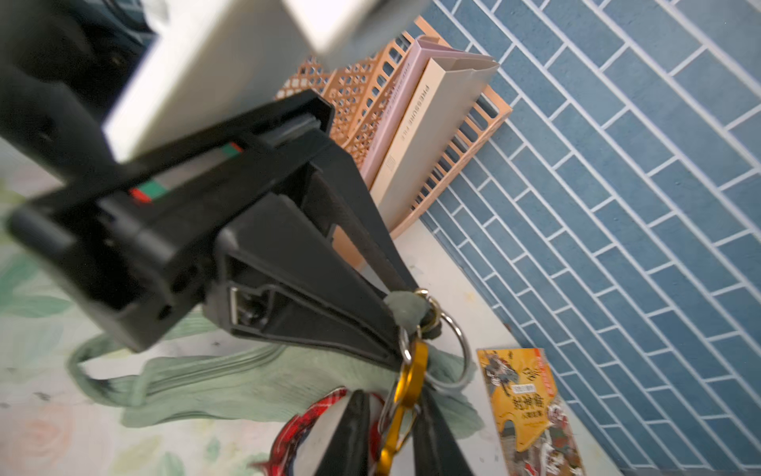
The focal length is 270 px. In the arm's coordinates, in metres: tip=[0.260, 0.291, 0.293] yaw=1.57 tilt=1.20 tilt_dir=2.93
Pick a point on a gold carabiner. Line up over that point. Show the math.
Gold carabiner: pixel (405, 396)
Where the gripper would land: (385, 399)
Gap right in the image ≈ 0.001 m
Gap up in the image ≈ -0.001 m
Image right, in the arm's axes = (cos(yaw), sin(yaw)) = (cos(1.57), sin(1.57)) = (0.001, 1.000)
Image up, in the arm's axes = (-sin(yaw), cos(yaw)) = (-1.000, 0.001)
Move = gap right · image right + gap up · image up = 0.001 · (0.001, 1.000) + (-0.001) · (-1.000, 0.001) = (0.001, 0.001) m
Goal = tip + move = (0.260, 0.291) + (0.001, 0.001) = (0.261, 0.292) m
Length of the move = √(0.001² + 0.001²) = 0.001 m
Already lined up (within 0.02 m)? 0.001 < 0.02, so yes
